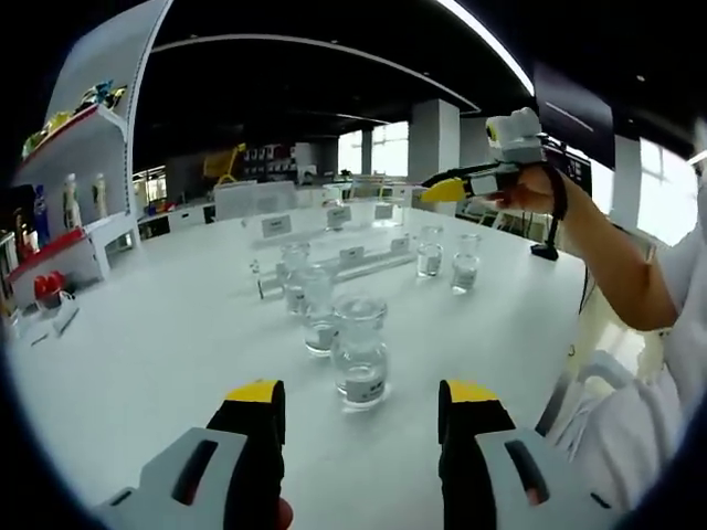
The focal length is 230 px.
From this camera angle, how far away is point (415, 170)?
4.13m

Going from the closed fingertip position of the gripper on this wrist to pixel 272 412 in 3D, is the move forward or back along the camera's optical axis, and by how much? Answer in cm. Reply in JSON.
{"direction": "back", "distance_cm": 5.1}

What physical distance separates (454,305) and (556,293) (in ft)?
0.82

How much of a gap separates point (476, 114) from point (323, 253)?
549.0 centimetres

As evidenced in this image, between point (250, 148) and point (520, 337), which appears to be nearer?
point (520, 337)

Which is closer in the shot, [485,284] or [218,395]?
[218,395]

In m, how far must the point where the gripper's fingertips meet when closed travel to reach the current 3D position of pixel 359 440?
0.08

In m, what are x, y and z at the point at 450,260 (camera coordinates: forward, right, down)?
(0.493, 0.199, -0.019)

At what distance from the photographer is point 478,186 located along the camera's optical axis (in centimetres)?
25.0

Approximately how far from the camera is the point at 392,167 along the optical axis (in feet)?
16.69

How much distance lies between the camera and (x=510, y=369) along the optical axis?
19.6cm

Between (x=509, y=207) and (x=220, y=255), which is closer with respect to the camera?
(x=509, y=207)

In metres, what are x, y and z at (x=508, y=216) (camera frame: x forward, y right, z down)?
(2.015, 1.522, -0.529)

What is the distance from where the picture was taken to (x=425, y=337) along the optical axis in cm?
25.9

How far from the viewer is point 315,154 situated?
17.408 feet

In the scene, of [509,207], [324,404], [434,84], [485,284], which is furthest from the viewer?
[434,84]

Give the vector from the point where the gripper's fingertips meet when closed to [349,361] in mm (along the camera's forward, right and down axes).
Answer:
(36, -5, 17)

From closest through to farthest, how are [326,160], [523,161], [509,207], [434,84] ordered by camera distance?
[523,161], [509,207], [434,84], [326,160]

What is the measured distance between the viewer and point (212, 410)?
148 millimetres

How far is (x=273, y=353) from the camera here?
9.01 inches

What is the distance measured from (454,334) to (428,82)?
4158mm

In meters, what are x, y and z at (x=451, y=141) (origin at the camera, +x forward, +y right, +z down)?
(3.669, 1.691, -2.363)

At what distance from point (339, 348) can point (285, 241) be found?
25.7 centimetres

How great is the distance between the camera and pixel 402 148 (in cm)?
480.5

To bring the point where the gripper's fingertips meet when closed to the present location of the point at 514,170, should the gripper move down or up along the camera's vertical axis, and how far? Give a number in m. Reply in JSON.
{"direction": "up", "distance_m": 0.172}

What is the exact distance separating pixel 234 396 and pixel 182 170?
5633 millimetres

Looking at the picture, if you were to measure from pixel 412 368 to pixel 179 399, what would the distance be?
0.782ft
